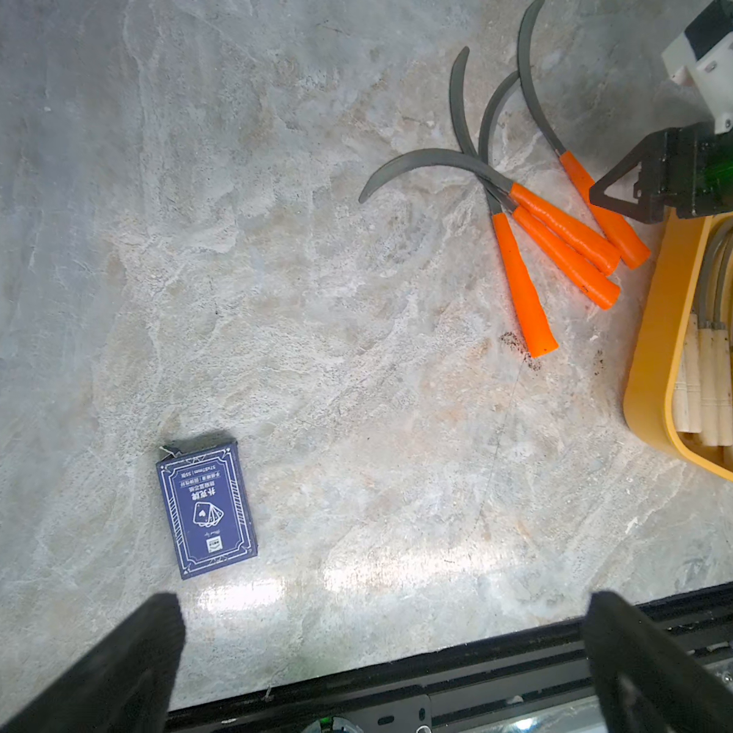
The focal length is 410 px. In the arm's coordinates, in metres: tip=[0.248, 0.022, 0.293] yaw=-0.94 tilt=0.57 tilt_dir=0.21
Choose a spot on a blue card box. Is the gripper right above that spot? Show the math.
Blue card box: at (206, 507)
Where the gripper would land: (301, 449)
Gap right in the picture: about -0.076 m
Gap up in the picture: about -0.038 m
Picture right, in the arm's axes = (cos(yaw), sin(yaw)) = (cos(-0.94), sin(-0.94)) = (0.590, -0.808)
Picture up, in the arm's axes = (-sin(yaw), cos(yaw)) = (0.808, 0.590)
Move = gap right * picture right + gap up * picture up = -0.076 * (0.590, -0.808) + (-0.038) * (0.808, 0.590) = (-0.076, 0.039) m
New position = tip + move = (0.248, 0.022) + (-0.076, 0.039) = (0.172, 0.061) m
Length of the move = sqrt((-0.076)^2 + 0.039^2) = 0.085 m
Lined up (within 0.02 m)? 0.085 >= 0.02, so no
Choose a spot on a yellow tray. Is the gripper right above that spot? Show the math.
Yellow tray: at (642, 380)
Where the gripper would land: (301, 449)
Gap right in the picture: about 0.354 m
Gap up in the picture: about 0.060 m
Picture right, in the arm's axes = (cos(yaw), sin(yaw)) = (cos(-0.94), sin(-0.94)) = (0.590, -0.808)
Picture up, in the arm's axes = (-sin(yaw), cos(yaw)) = (0.808, 0.590)
Move = gap right * picture right + gap up * picture up = 0.354 * (0.590, -0.808) + 0.060 * (0.808, 0.590) = (0.257, -0.251) m
New position = tip + move = (0.248, 0.022) + (0.257, -0.251) = (0.505, -0.229) m
Length of the move = sqrt(0.257^2 + (-0.251)^2) = 0.359 m
Lined up (within 0.02 m)? 0.359 >= 0.02, so no
